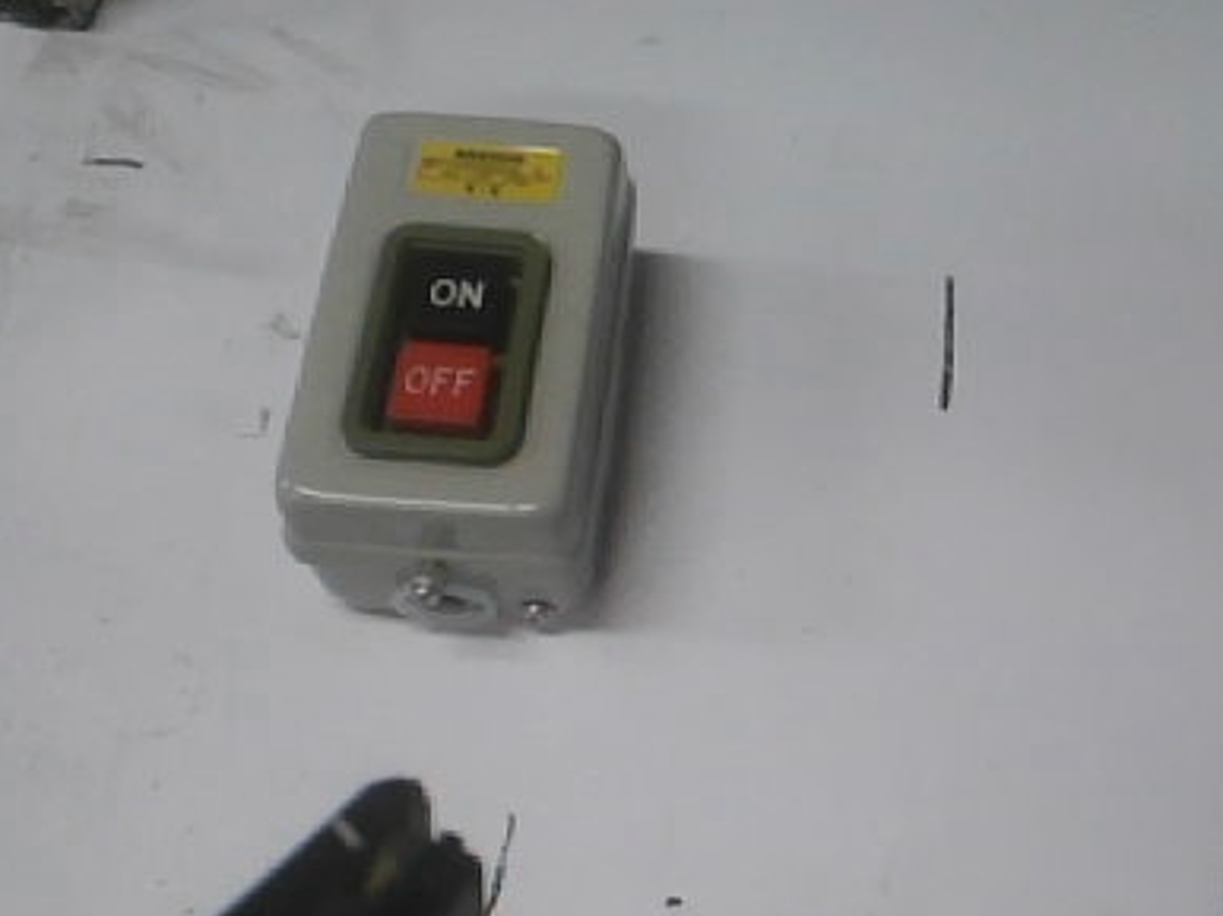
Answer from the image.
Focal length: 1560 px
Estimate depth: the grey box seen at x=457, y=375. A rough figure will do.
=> roughly 30 cm
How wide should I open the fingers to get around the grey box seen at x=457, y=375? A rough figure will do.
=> roughly 6 cm
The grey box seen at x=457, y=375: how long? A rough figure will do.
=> roughly 11 cm
